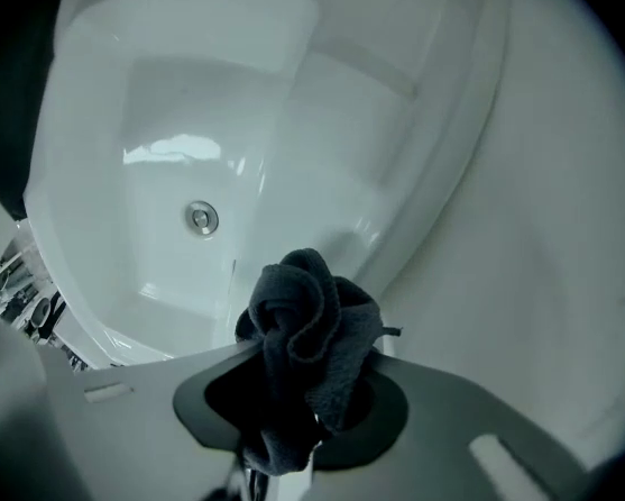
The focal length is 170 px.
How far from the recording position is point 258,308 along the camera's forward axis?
91mm

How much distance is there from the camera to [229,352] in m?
0.08

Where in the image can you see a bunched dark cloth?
[311, 308]

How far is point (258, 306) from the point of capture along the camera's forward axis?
9.1cm

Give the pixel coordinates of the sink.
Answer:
[165, 112]

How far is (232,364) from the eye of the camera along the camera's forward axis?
0.07m
